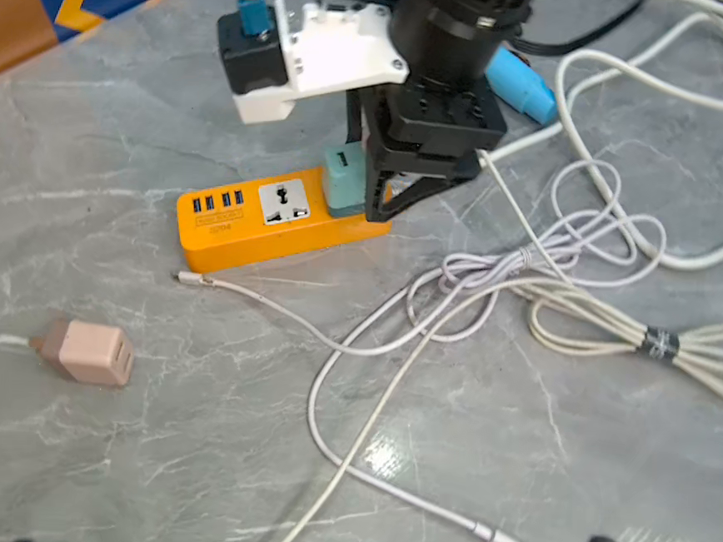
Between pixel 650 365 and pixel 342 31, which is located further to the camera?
pixel 650 365

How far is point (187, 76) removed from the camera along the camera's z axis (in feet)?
1.659

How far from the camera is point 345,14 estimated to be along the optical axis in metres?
0.289

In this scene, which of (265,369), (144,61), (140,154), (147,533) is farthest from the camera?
(144,61)

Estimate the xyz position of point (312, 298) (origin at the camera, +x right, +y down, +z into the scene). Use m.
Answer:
(-0.038, 0.018, 0.405)

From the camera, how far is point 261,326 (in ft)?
1.286

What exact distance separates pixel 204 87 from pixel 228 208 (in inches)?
6.27

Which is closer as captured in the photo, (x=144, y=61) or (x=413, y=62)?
(x=413, y=62)

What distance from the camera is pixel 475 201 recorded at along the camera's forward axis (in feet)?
1.496

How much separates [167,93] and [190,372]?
255mm

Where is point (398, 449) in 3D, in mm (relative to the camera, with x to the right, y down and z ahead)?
(21, 105, 360)

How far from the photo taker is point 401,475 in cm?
35.2

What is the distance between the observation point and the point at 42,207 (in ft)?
1.403

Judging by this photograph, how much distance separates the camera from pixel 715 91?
531 millimetres

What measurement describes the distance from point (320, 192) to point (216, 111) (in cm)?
14.7

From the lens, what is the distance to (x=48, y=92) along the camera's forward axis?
48.7 cm

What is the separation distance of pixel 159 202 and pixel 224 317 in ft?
0.372

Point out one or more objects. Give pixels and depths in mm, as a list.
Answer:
- hair dryer (520, 85): 487 mm
- pink adapter (86, 352): 332 mm
